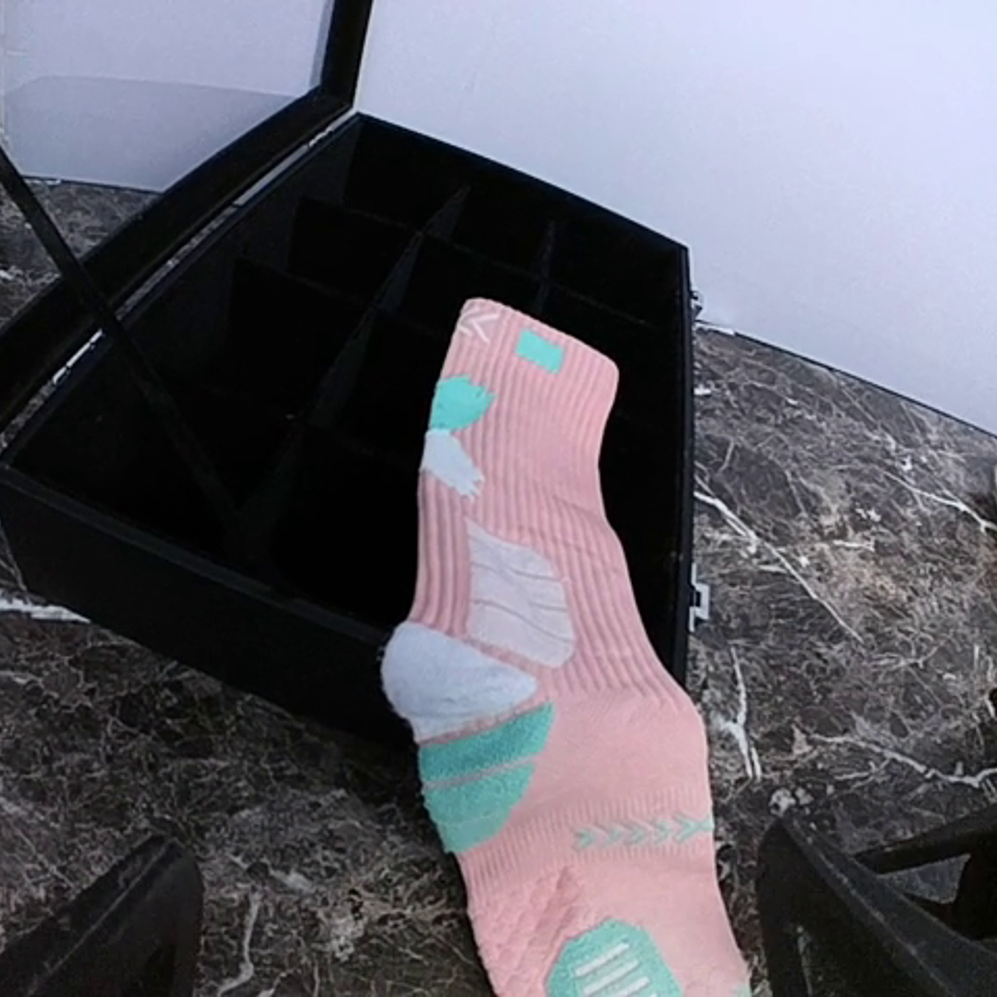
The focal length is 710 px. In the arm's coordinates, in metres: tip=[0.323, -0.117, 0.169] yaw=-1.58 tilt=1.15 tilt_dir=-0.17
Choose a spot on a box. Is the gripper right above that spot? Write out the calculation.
Box: pixel (295, 333)
Going straight down, the gripper lands at: (322, 948)
Offset right in the image ≈ -0.045 m
Offset up in the image ≈ 0.262 m
Image right, in the arm's axes = (cos(yaw), sin(yaw)) = (cos(-1.58), sin(-1.58)) = (-0.009, -1.000)
Image up, in the arm's axes = (-sin(yaw), cos(yaw)) = (1.000, -0.009)
Move = offset right × image right + offset up × image up = -0.045 × (-0.009, -1.000) + 0.262 × (1.000, -0.009) = (0.262, 0.043) m
Target = tip + move = (0.323, -0.117) + (0.262, 0.043) = (0.585, -0.074) m
Length of the move = √(0.262² + 0.043²) = 0.266 m
Lined up (within 0.02 m)? 0.266 ≥ 0.02, so no
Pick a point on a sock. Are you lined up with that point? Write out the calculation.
Sock: pixel (561, 757)
Going straight down, the gripper lands at: (322, 948)
Offset right in the image ≈ 0.056 m
Offset up in the image ≈ 0.052 m
Image right, in the arm's axes = (cos(yaw), sin(yaw)) = (cos(-1.58), sin(-1.58)) = (-0.009, -1.000)
Image up, in the arm's axes = (-sin(yaw), cos(yaw)) = (1.000, -0.009)
Move = offset right × image right + offset up × image up = 0.056 × (-0.009, -1.000) + 0.052 × (1.000, -0.009) = (0.051, -0.056) m
Target = tip + move = (0.323, -0.117) + (0.051, -0.056) = (0.374, -0.173) m
Length of the move = √(0.051² + (-0.056)²) = 0.076 m
Lined up (within 0.02 m)? 0.076 ≥ 0.02, so no
